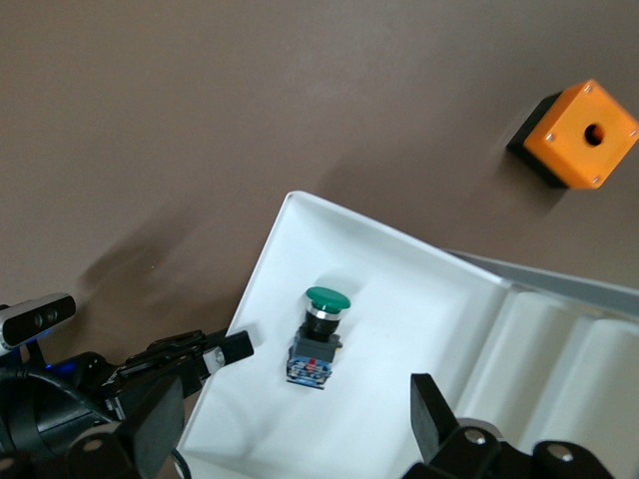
the green button seen at [318, 336] distance to camera (inches)	13
the spot at [488, 283] distance to camera (inches)	13
the spot at [443, 440] distance to camera (inches)	4
the spot at [231, 286] distance to camera (inches)	16
the spot at [568, 449] distance to camera (inches)	4
the spot at [258, 463] distance to camera (inches)	14
